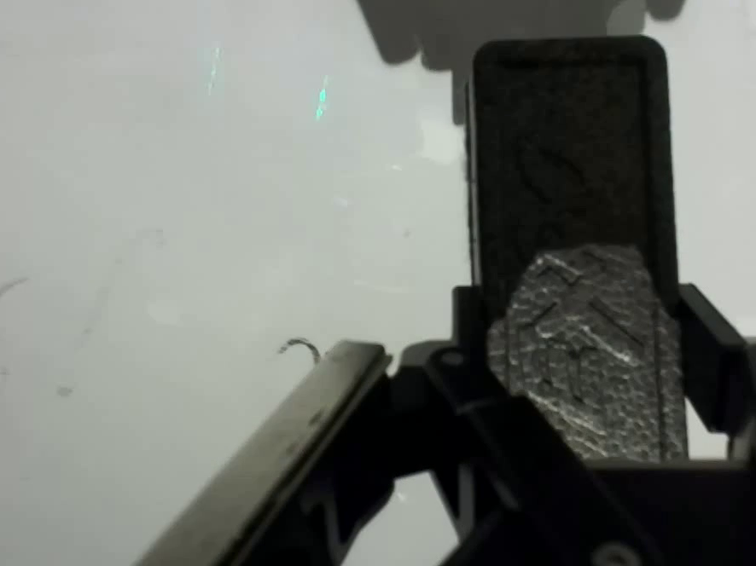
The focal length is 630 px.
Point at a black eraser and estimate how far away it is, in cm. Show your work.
Pixel: (573, 147)
Opposite edges: (472, 256), (675, 246)
Size in the image = √((675 − 472)² + (256 − 246)²) = 203 px
Real size ≈ 4.9 cm
Distance from the camera = focal length × real size ÷ size in the image = 630 × 4.9 ÷ 203 = 15.2 cm
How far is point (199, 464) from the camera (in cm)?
22.1
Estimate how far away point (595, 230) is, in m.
0.151
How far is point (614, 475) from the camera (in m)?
0.093
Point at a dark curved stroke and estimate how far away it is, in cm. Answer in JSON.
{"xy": [300, 342], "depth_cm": 23.0}
